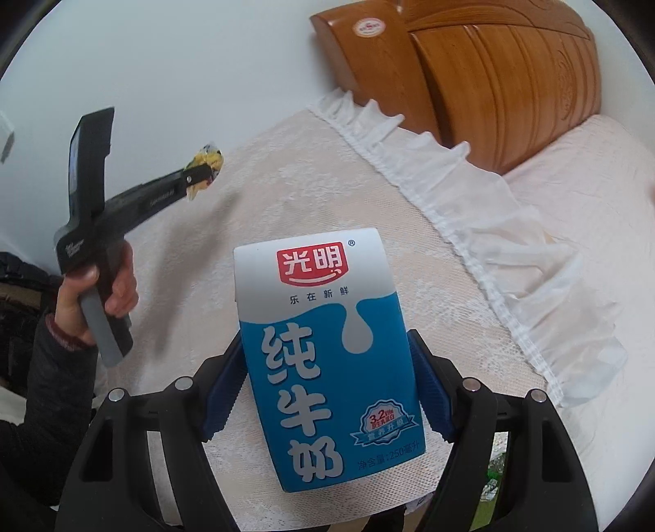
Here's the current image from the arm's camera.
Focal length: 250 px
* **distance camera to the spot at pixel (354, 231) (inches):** 4.3
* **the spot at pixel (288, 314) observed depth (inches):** 3.7
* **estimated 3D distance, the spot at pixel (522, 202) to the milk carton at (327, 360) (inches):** 26.7
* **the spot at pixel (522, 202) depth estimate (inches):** 19.3
